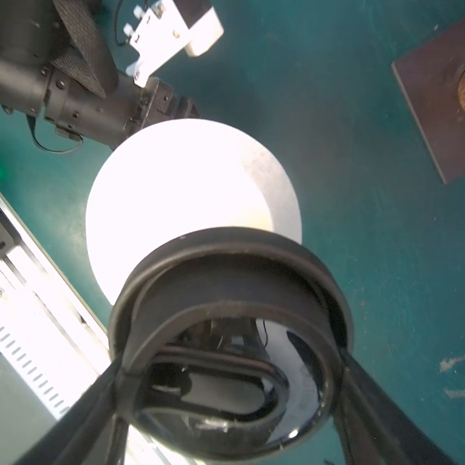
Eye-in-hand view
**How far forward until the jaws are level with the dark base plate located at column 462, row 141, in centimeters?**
24.7 centimeters

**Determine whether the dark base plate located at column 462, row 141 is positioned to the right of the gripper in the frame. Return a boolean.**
true

